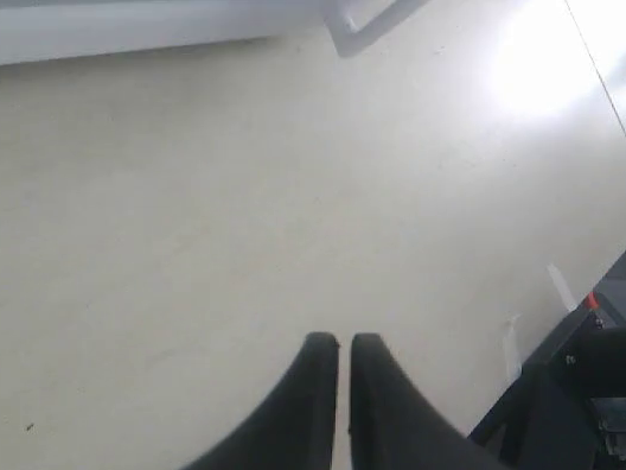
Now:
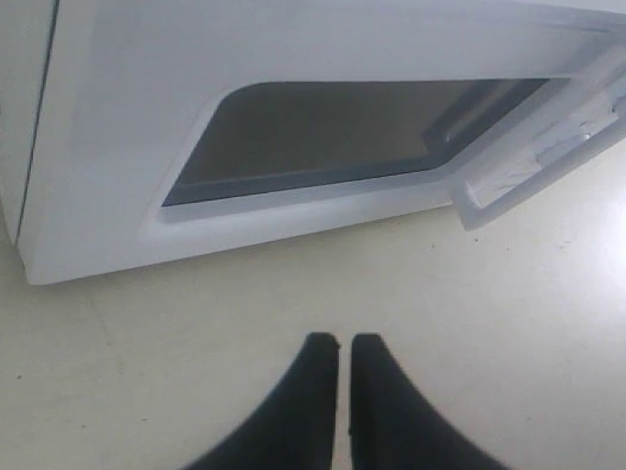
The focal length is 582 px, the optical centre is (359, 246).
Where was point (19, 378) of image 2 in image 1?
out of view
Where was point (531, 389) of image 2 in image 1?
[405, 198]
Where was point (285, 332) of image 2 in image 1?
[132, 150]
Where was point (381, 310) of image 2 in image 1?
[243, 123]
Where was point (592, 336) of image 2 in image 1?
[464, 143]
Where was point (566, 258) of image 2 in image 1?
[440, 64]
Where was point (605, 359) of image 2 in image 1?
[476, 165]
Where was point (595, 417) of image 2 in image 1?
[465, 219]
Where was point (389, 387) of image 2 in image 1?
on the gripper
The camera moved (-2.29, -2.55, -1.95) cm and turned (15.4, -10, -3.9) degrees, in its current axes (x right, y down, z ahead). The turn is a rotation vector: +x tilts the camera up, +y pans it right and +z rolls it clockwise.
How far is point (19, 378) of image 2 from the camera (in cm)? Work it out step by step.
Same point in image 1: out of view, so can't triangulate
Depth ≈ 32.3 cm
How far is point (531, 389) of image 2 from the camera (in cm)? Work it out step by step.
Same point in image 1: (405, 198)
Lens distortion: small
Without the rotation = (405, 198) rotated by (-15.4, 10, 3.9) degrees = (510, 364)
Shift in y = 364 − 389 = -25 px
Pixels from centre = 364 − 246 = 118 px
Depth = (focal length × move down − pixels from centre × move ahead) / shift = (582 × (-2.55) − 118 × (-1.95)) / (-25) = (-1484.1 − (-230.1)) / (-25) = -1254 / (-25) = 50.2 cm
